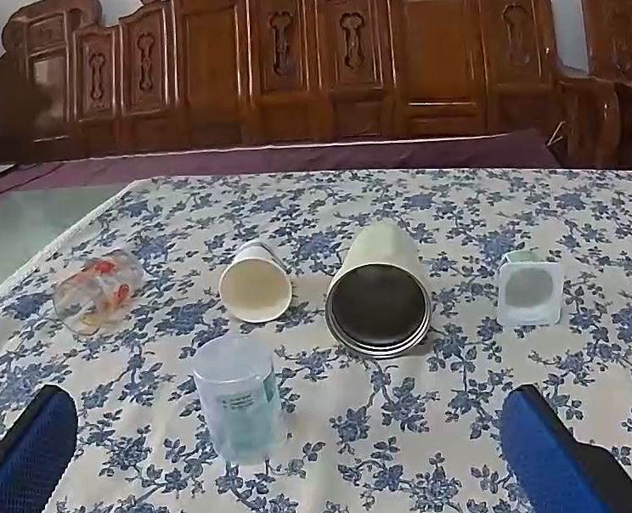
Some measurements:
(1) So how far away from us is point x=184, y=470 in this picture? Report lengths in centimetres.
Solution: Approx. 35.9 cm.
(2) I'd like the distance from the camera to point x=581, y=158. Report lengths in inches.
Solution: Approx. 41.2 in.
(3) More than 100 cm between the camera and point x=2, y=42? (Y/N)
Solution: Y.
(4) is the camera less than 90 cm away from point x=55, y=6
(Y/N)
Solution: N.
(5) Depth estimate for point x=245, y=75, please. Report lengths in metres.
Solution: Approx. 1.576 m.
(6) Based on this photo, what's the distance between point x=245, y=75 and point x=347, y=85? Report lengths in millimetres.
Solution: Approx. 327 mm.
